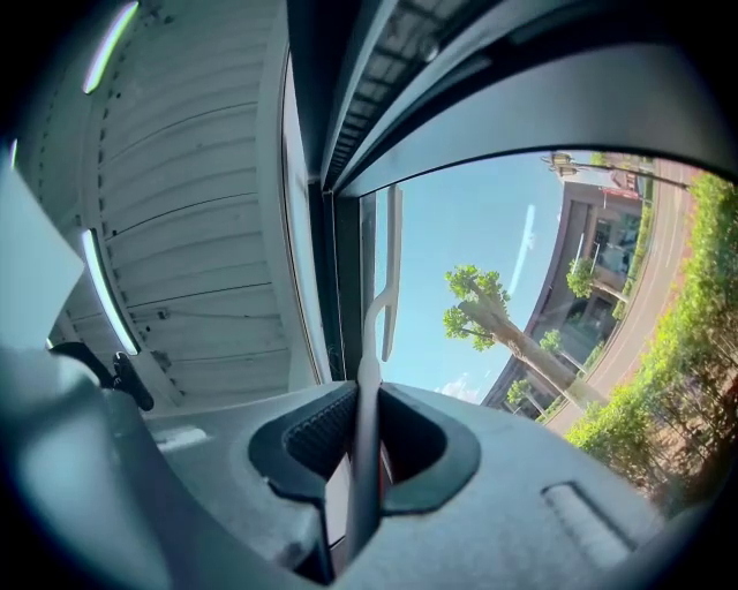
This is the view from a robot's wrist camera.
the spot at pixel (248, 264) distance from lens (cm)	115.4
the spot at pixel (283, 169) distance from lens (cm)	22.9
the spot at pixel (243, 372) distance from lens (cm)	150.2
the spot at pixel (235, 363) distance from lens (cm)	143.7
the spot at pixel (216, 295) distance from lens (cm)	114.8
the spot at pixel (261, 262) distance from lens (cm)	118.0
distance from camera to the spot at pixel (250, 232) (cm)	107.2
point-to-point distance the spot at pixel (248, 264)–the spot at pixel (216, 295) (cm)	41.1
